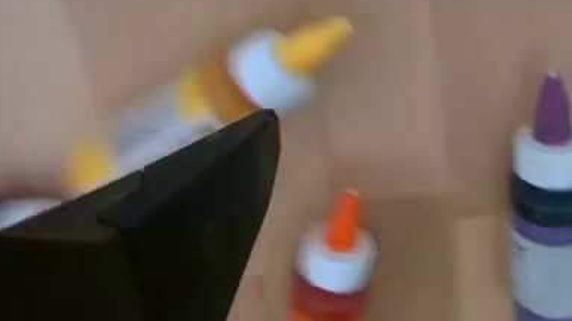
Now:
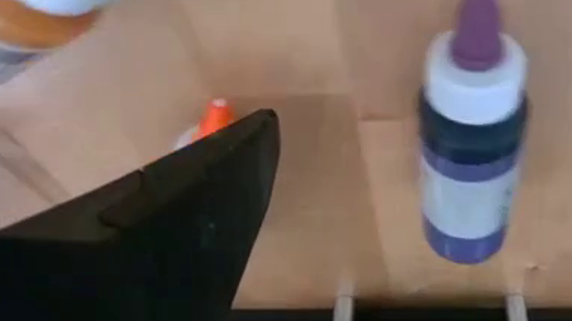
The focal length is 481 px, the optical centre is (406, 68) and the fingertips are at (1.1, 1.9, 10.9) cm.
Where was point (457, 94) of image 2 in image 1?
[541, 162]
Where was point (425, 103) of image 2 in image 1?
[516, 176]
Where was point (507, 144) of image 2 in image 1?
out of view
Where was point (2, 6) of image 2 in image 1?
[237, 100]
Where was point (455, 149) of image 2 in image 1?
[542, 212]
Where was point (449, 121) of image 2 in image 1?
[536, 188]
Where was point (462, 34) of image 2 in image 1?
[542, 119]
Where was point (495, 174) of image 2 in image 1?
out of view
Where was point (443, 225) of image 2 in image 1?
[535, 304]
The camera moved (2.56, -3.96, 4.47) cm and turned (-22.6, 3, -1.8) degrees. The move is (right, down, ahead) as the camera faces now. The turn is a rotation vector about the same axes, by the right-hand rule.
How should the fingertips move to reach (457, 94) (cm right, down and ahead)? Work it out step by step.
In image 1: (541, 162)
Lens distortion: small
Corrected for the turn = (541, 162) rotated by (22.6, -3, 1.8) degrees = (514, -26)
Disparity in y = -26 - 94 = -120 px
Pixels from centre = -26 - 68 = -94 px
Depth = (focal length * move down - pixels from centre * move ahead) / disparity = (481 * (-3.96) - (-94) * 4.47) / (-120) = (-1904.76 - (-420.18)) / (-120) = -1484.58 / (-120) = 12.4 cm
Right of the camera = (x - centre x) * depth / focal length = (457 - 406) * 12.4 / 481 = 1.3 cm
Down from the camera = (y - centre y) * depth / focal length = (94 - 68) * 12.4 / 481 = 0.7 cm
From the fingertips = (right, down, depth) - fingertips = (1.3, 0.7, 12.4) - (1.1, 1.9, 10.9) = (0.2, -1.2, 1.5) cm
Between the fingers? no
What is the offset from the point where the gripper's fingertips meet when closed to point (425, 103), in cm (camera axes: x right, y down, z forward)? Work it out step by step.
In image 1: (516, 176)
Lens distortion: small
Corrected for the turn = (516, 176) rotated by (22.6, -3, 1.8) degrees = (488, -14)
Disparity in y = -14 - 103 = -117 px
Pixels from centre = -14 - 68 = -82 px
Depth = (focal length * move down - pixels from centre * move ahead) / disparity = (481 * (-3.96) - (-82) * 4.47) / (-117) = (-1904.76 - (-366.54)) / (-117) = -1538.22 / (-117) = 13.1 cm
Right of the camera = (x - centre x) * depth / focal length = (425 - 406) * 13.1 / 481 = 0.5 cm
Down from the camera = (y - centre y) * depth / focal length = (103 - 68) * 13.1 / 481 = 1.0 cm
From the fingertips = (right, down, depth) - fingertips = (0.5, 1.0, 13.1) - (1.1, 1.9, 10.9) = (-0.6, -0.9, 2.2) cm
Between the fingers? no
